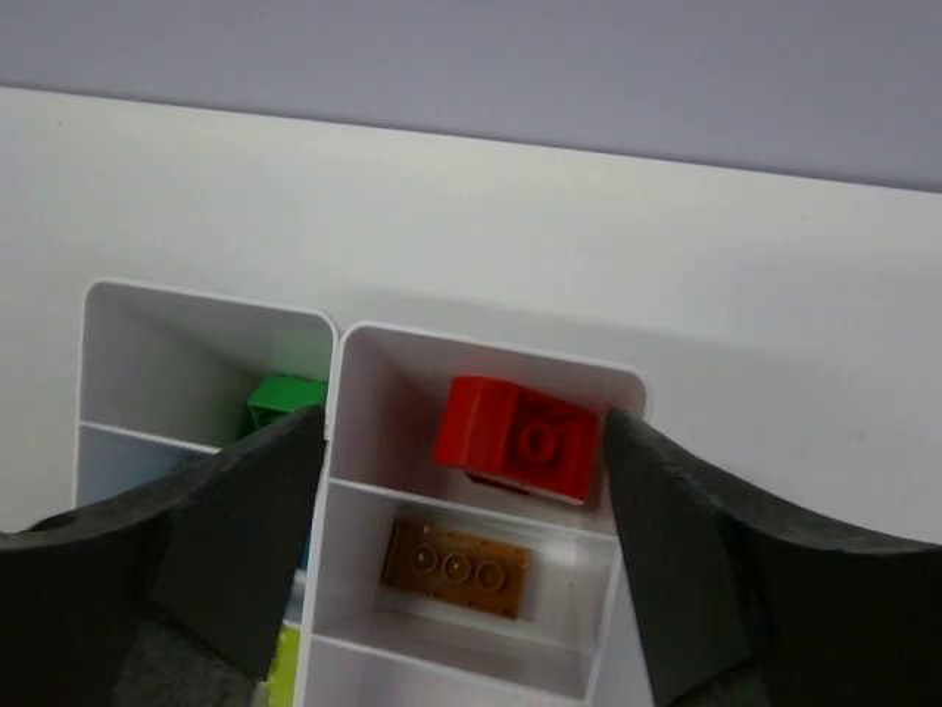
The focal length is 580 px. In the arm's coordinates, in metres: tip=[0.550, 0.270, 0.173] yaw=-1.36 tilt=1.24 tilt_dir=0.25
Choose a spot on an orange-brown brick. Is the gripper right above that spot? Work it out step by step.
Orange-brown brick: at (458, 569)
Going straight down, the gripper lands at: (488, 462)
Gap right in the picture ≈ -0.025 m
Gap up in the picture ≈ -0.035 m
Picture right, in the arm's axes = (cos(yaw), sin(yaw)) = (cos(-1.36), sin(-1.36)) = (0.209, -0.978)
Picture up, in the arm's axes = (-sin(yaw), cos(yaw)) = (0.978, 0.209)
Move = gap right * picture right + gap up * picture up = -0.025 * (0.209, -0.978) + (-0.035) * (0.978, 0.209) = (-0.039, 0.017) m
New position = tip + move = (0.550, 0.270) + (-0.039, 0.017) = (0.511, 0.287) m
Distance to move = sqrt((-0.039)^2 + 0.017^2) = 0.043 m
Lined up (within 0.02 m)? 0.043 >= 0.02, so no
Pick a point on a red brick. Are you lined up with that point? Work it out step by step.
Red brick: at (518, 439)
Going straight down, the gripper lands at: (488, 462)
Gap right in the picture ≈ 0.010 m
Gap up in the picture ≈ 0.009 m
Picture right, in the arm's axes = (cos(yaw), sin(yaw)) = (cos(-1.36), sin(-1.36)) = (0.209, -0.978)
Picture up, in the arm's axes = (-sin(yaw), cos(yaw)) = (0.978, 0.209)
Move = gap right * picture right + gap up * picture up = 0.010 * (0.209, -0.978) + 0.009 * (0.978, 0.209) = (0.011, -0.008) m
New position = tip + move = (0.550, 0.270) + (0.011, -0.008) = (0.561, 0.262) m
Distance to move = sqrt(0.011^2 + (-0.008)^2) = 0.014 m
Lined up (within 0.02 m)? 0.014 < 0.02, so yes
